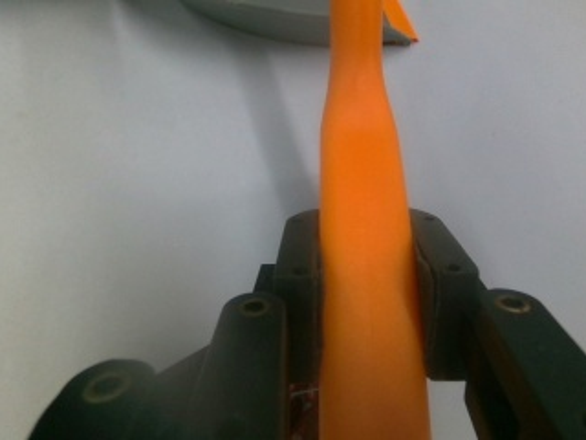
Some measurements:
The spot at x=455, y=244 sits 8 cm from the camera.
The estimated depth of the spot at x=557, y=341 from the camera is 6 cm.
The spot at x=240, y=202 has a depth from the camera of 17 cm.
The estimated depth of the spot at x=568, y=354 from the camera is 5 cm.
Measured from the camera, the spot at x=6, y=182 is 18 cm away.
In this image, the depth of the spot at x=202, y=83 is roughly 20 cm.
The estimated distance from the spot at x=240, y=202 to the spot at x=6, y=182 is 10 cm.
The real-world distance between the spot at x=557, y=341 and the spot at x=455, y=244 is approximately 3 cm.
